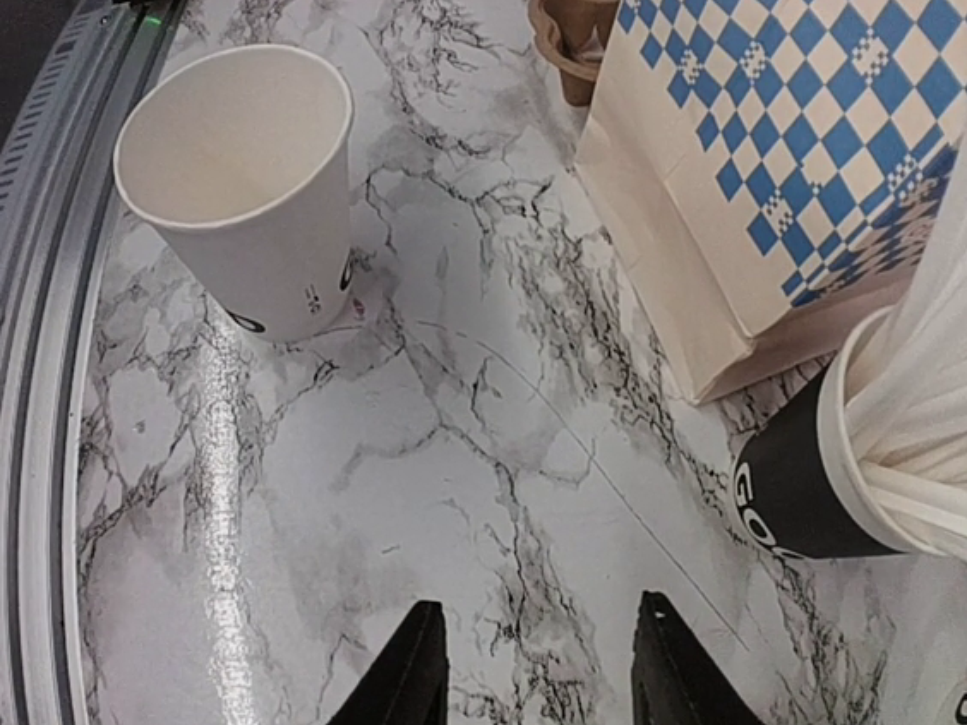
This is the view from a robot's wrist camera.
Input: What is the current distance between the fingertips and the cup located at (230, 153)? In centimeters, please. Answer in a sentence.
Output: The gap between the jaw tips and the cup located at (230, 153) is about 21.6 centimetres.
